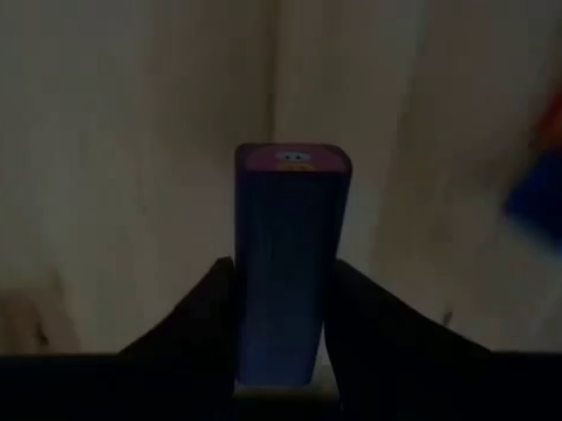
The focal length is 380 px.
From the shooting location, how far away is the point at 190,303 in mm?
76

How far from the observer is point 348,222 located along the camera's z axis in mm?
166

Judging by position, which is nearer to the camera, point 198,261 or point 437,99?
point 437,99

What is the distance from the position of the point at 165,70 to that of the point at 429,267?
142 mm

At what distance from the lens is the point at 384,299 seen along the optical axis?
8.1 centimetres

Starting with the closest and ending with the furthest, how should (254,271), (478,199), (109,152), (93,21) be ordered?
(254,271), (93,21), (109,152), (478,199)

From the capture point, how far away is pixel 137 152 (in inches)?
5.61

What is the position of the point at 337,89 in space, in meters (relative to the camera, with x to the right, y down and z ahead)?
(0.020, -0.044, 0.139)

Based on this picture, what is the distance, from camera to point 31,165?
0.140 m

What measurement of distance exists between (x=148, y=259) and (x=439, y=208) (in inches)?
5.06

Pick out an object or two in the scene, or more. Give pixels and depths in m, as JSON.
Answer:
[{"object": "long purple block", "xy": [290, 253], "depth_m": 0.092}]

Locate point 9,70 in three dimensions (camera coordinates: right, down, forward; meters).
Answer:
(-0.095, -0.049, 0.124)

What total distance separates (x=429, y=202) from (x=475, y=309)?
7.1 centimetres

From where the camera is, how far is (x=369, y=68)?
5.40 inches

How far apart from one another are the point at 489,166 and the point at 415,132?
37 millimetres

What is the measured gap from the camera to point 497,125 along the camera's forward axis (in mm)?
152

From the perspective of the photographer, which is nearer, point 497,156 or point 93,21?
point 93,21

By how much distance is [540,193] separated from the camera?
15.4cm
